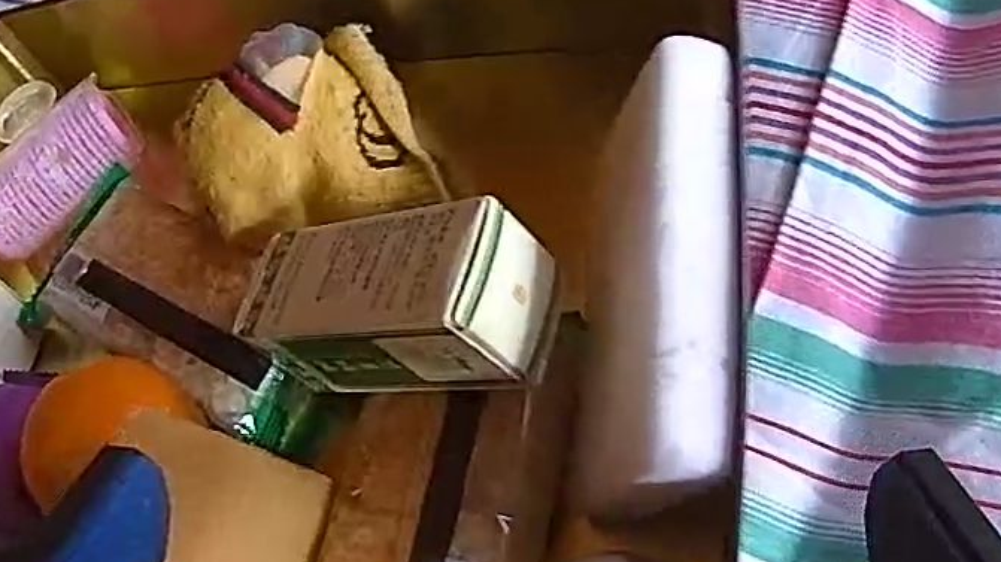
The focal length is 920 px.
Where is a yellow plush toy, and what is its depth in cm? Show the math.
Location: (324, 151)
Endpoints: (195, 188), (407, 107)
Span in the image = sqrt((407 - 195)^2 + (188 - 107)^2) = 227 px
Actual span ≈ 6.2 cm
Depth = focal length * actual span / span in the image = 920 * 6.2 / 227 = 25.1 cm
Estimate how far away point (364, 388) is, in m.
0.21
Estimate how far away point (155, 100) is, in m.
0.32
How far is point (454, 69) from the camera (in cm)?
29.1
